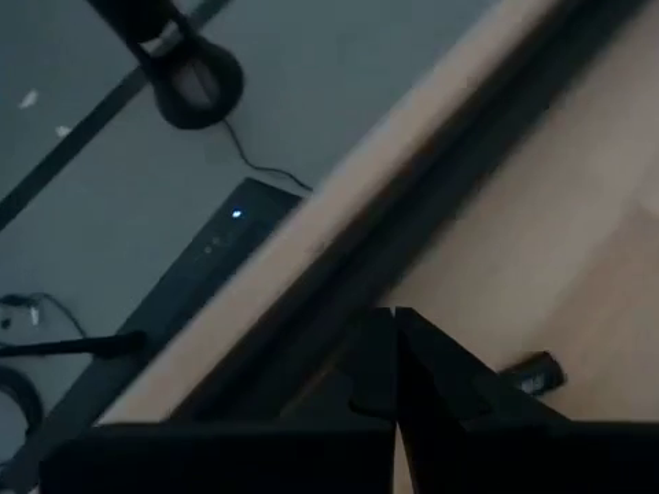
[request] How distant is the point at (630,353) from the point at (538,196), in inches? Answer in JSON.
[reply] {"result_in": 1.9}
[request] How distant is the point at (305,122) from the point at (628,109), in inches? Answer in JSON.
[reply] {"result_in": 40.9}
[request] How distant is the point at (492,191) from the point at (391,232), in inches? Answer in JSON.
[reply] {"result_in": 1.4}
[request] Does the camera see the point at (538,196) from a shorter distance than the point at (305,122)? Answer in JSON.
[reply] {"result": true}
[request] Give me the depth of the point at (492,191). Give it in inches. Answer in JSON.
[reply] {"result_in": 5.2}
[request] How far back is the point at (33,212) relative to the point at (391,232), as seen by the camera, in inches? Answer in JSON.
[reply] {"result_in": 43.2}
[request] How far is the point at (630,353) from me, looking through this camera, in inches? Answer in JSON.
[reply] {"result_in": 4.5}
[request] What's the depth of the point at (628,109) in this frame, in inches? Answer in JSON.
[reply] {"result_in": 5.1}
